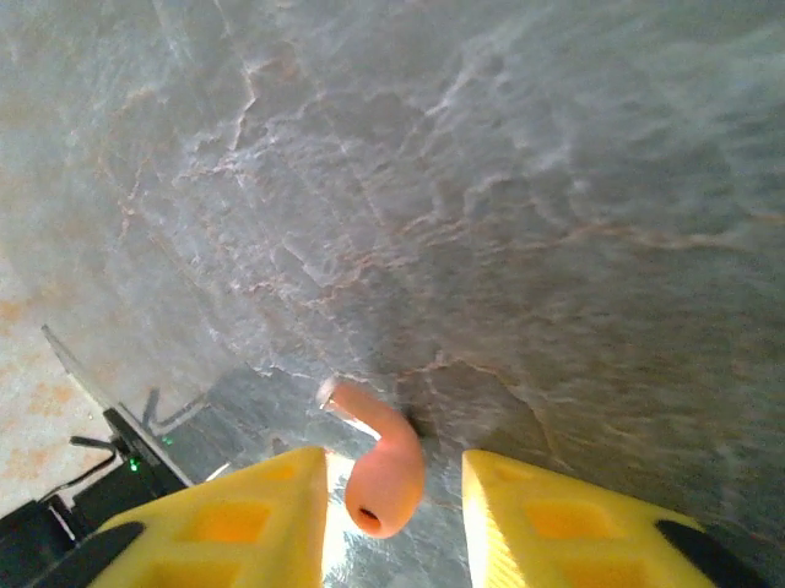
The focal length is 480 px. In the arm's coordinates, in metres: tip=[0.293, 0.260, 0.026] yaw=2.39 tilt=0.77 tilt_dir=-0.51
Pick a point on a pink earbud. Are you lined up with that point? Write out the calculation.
Pink earbud: at (380, 484)
Going straight down, the gripper lands at: (410, 459)
Gap right in the image ≈ -0.002 m
Gap up in the image ≈ -0.005 m
Image right, in the arm's axes = (cos(yaw), sin(yaw)) = (cos(2.39), sin(2.39)) = (-0.731, 0.683)
Image up, in the arm's axes = (-sin(yaw), cos(yaw)) = (-0.683, -0.731)
Move = gap right × image right + gap up × image up = -0.002 × (-0.731, 0.683) + (-0.005) × (-0.683, -0.731) = (0.005, 0.002) m
New position = tip + move = (0.293, 0.260) + (0.005, 0.002) = (0.298, 0.262) m
Distance to move = √(0.005² + 0.002²) = 0.005 m
Lined up (within 0.02 m)? 0.005 < 0.02, so yes
